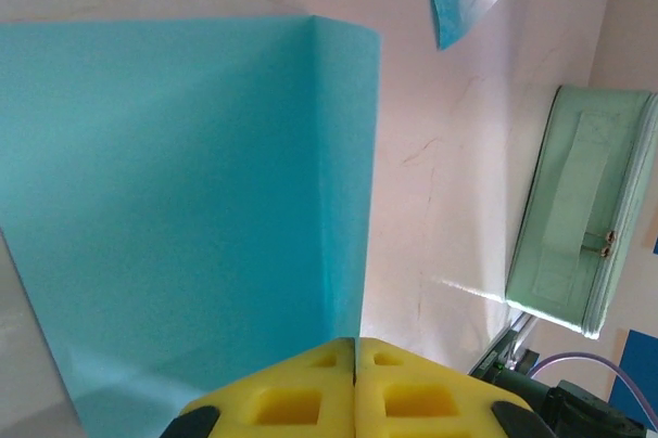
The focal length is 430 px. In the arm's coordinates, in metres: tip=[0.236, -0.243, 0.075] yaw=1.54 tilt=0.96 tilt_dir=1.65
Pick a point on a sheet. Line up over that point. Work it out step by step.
Sheet: at (185, 191)
Spot straight below the gripper: (189, 279)
Gap right in the image ≈ 0.002 m
Gap up in the image ≈ 0.027 m
Image right, in the arm's axes = (cos(yaw), sin(yaw)) = (cos(1.54), sin(1.54)) = (0.031, 1.000)
Image up, in the arm's axes = (-sin(yaw), cos(yaw)) = (-1.000, 0.031)
Move = gap right × image right + gap up × image up = 0.002 × (0.031, 1.000) + 0.027 × (-1.000, 0.031) = (-0.027, 0.003) m
Goal = tip + move = (0.236, -0.243) + (-0.027, 0.003) = (0.209, -0.240) m
Length of the move = √((-0.027)² + 0.003²) = 0.027 m
Lined up before the move (within 0.02 m)? 0.027 ≥ 0.02, so no
